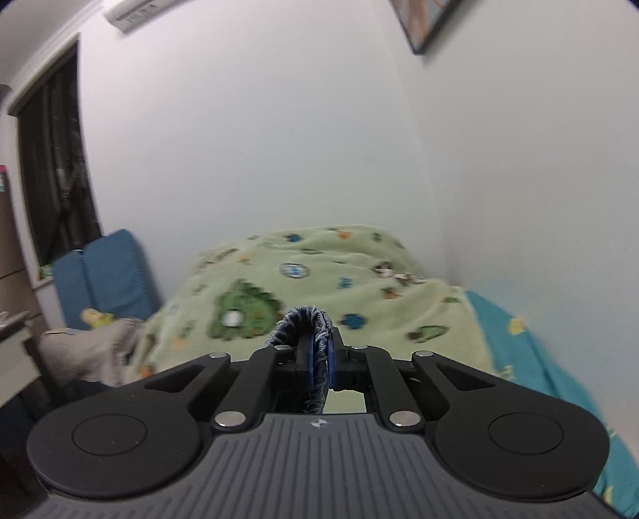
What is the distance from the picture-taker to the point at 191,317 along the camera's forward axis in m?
0.69

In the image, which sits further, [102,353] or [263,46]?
[263,46]

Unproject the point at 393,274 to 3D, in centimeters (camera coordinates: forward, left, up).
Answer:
(86.1, -21.6, -4.2)

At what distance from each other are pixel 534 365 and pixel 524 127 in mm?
444

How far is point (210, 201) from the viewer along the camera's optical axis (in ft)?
3.63

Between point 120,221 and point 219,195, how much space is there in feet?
1.73

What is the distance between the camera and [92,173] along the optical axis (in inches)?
43.18

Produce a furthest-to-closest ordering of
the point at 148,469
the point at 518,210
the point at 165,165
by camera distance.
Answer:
the point at 165,165 > the point at 518,210 > the point at 148,469

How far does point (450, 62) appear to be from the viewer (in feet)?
1.85

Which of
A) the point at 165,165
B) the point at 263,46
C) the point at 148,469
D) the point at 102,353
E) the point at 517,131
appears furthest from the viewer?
the point at 165,165

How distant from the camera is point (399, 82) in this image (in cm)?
97.9

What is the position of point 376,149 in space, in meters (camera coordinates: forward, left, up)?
(1.047, -0.211, 0.411)

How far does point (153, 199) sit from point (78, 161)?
2.177 feet

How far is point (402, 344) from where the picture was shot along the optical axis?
1.749 feet

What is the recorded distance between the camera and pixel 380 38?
3.056ft

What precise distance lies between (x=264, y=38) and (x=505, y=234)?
1116 mm

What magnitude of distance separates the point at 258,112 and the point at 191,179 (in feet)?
1.22

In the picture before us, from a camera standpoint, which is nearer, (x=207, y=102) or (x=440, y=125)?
(x=440, y=125)

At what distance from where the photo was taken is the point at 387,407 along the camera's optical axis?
0.200 ft

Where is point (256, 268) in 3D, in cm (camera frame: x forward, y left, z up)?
(77.5, 16.5, -2.3)

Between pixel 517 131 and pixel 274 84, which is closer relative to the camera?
pixel 517 131

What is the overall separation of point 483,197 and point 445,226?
35.9 cm

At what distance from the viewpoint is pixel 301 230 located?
104.1 cm
